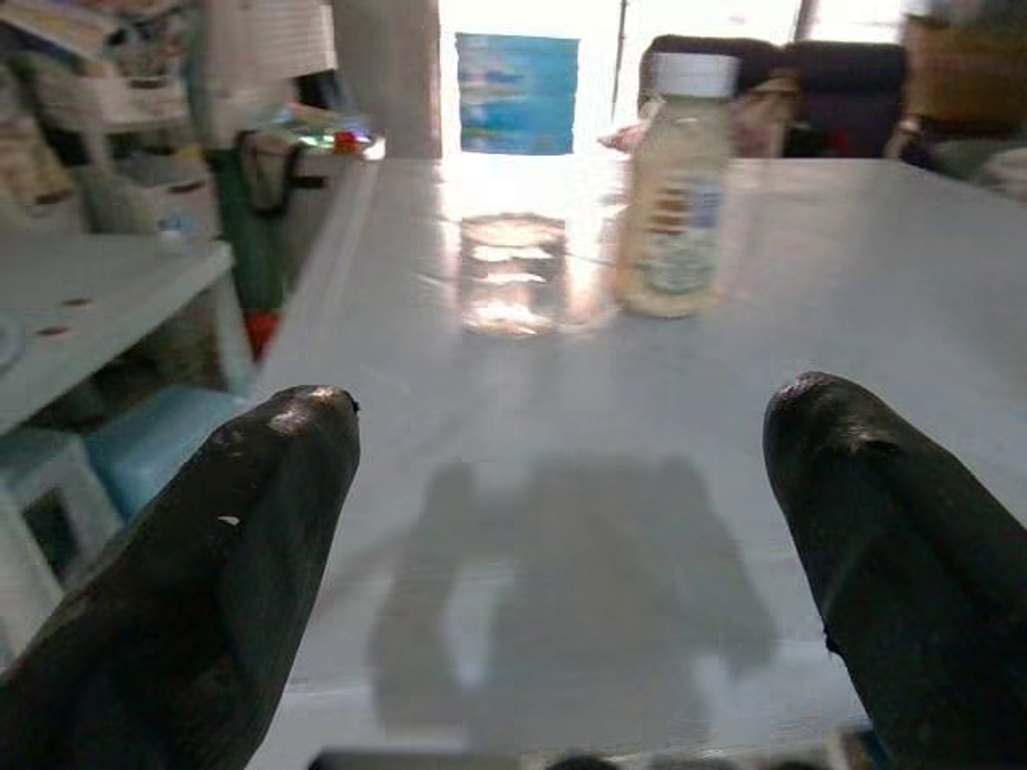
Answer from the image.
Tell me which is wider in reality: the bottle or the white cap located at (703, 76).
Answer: The bottle
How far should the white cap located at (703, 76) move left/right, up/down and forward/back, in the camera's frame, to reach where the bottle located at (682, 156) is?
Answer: Left by 0.008 m; down by 0.037 m; forward by 0.009 m
